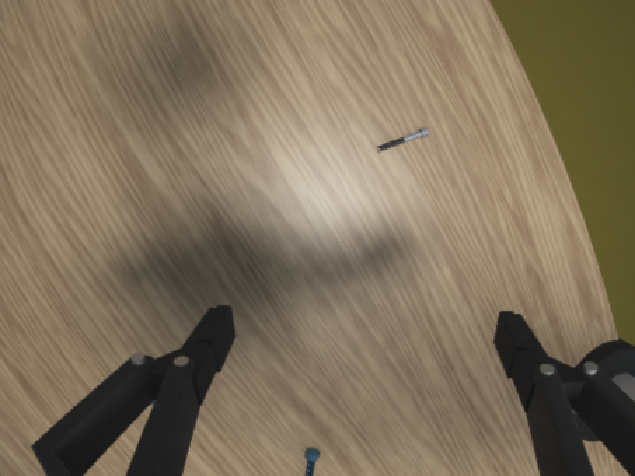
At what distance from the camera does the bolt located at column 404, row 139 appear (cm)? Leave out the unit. 25.7
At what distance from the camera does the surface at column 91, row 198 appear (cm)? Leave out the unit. 24.8
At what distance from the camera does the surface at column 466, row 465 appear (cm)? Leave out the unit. 30.9
